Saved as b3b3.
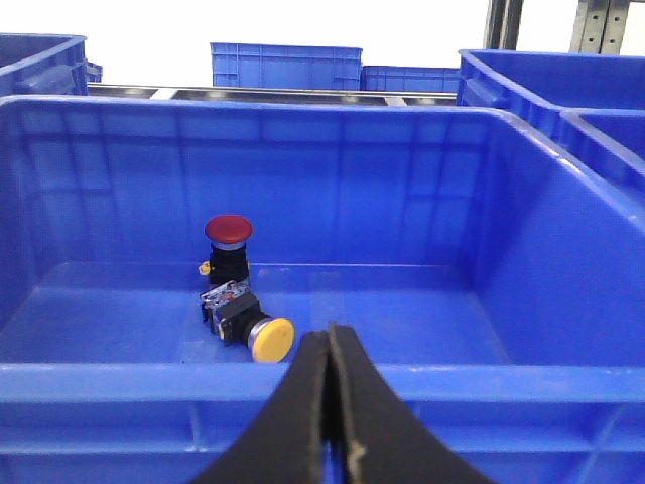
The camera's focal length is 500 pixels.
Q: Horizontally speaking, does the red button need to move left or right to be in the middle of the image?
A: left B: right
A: B
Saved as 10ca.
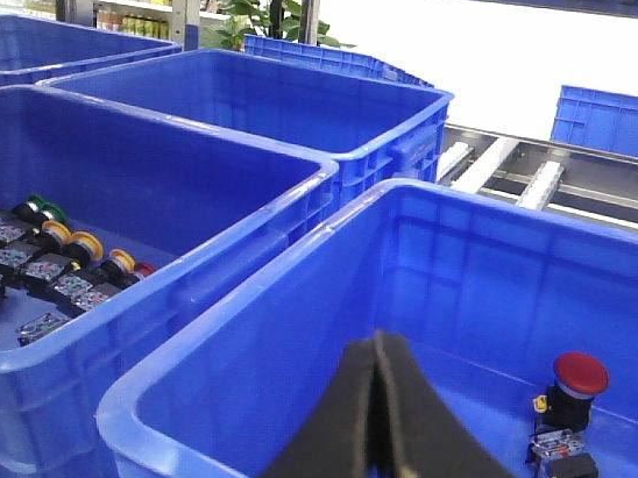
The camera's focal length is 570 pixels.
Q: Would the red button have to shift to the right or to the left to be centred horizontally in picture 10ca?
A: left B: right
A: A
